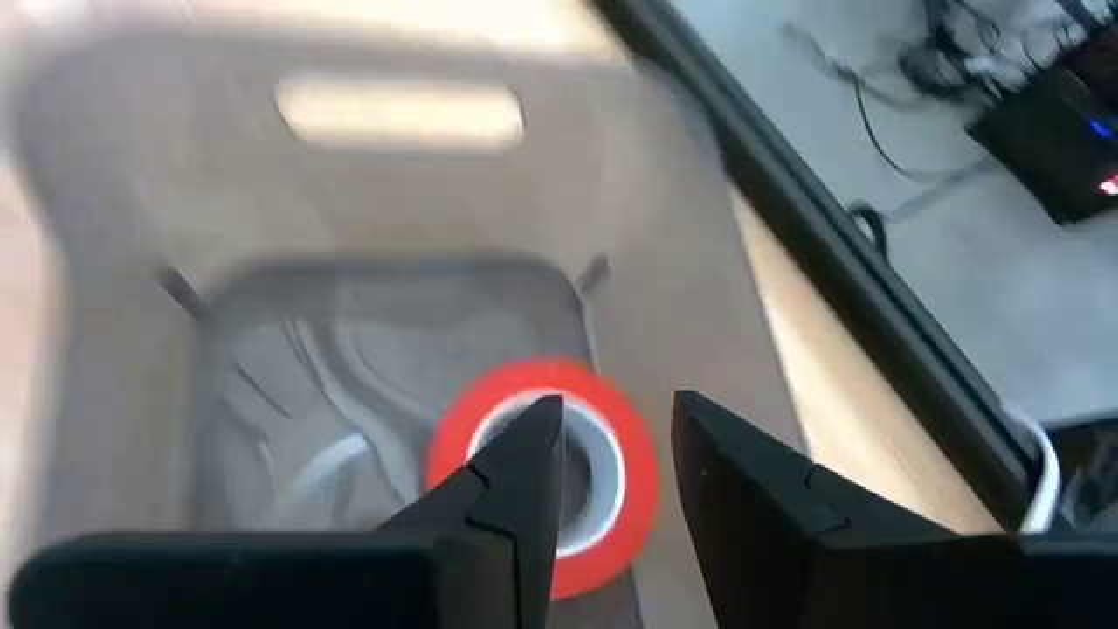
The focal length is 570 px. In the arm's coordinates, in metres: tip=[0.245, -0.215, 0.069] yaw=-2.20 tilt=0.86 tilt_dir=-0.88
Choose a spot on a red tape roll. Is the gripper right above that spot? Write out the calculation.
Red tape roll: at (603, 509)
Spot straight below the gripper: (527, 481)
Gap right in the picture ≈ 0.015 m
Gap up in the picture ≈ -0.011 m
Picture right, in the arm's axes = (cos(yaw), sin(yaw)) = (cos(-2.20), sin(-2.20)) = (-0.589, -0.808)
Picture up, in the arm's axes = (-sin(yaw), cos(yaw)) = (0.808, -0.589)
Move = gap right · picture right + gap up · picture up = 0.015 · (-0.589, -0.808) + (-0.011) · (0.808, -0.589) = (-0.018, -0.006) m
New position = tip + move = (0.245, -0.215) + (-0.018, -0.006) = (0.227, -0.221) m
Distance to move = √((-0.018)² + (-0.006)²) = 0.019 m
Lined up (within 0.02 m)? 0.019 < 0.02, so yes
